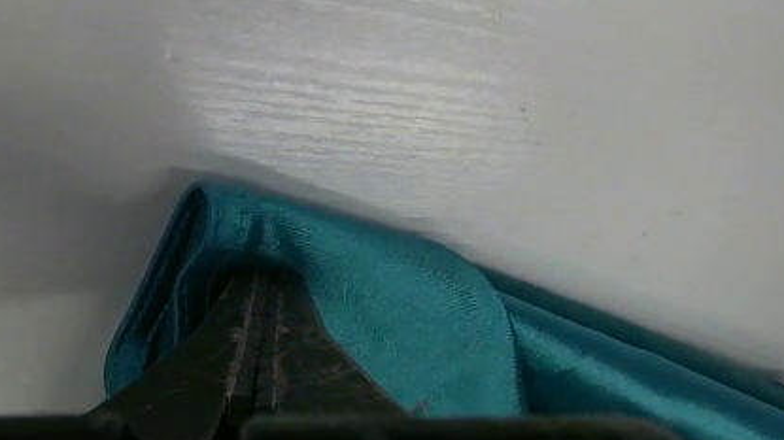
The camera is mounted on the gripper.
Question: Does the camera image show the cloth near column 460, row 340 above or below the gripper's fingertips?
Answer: Below

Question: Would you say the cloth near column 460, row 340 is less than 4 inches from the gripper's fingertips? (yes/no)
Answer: Yes

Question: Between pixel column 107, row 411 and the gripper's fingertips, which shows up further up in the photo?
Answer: The gripper's fingertips

